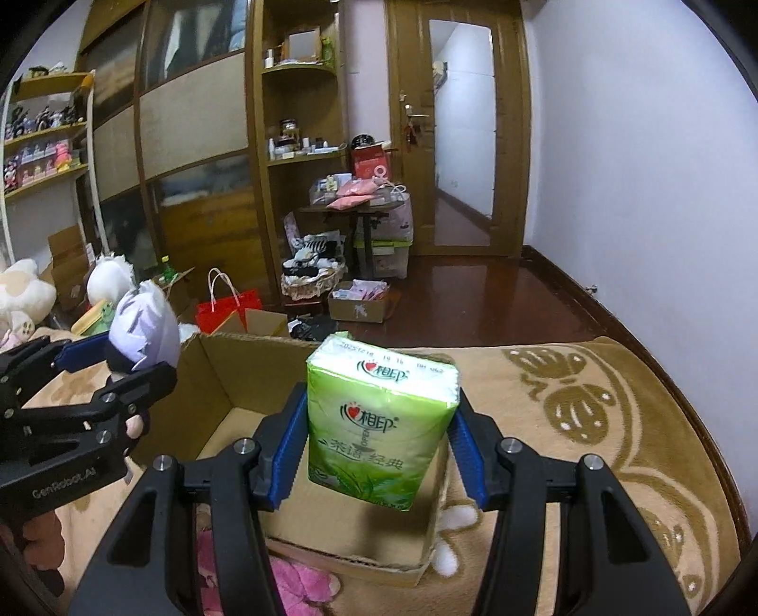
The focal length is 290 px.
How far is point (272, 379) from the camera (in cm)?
25.4
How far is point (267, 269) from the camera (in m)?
1.295
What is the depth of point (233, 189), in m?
1.173
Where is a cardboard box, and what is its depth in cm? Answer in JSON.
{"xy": [369, 311], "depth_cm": 119.6}
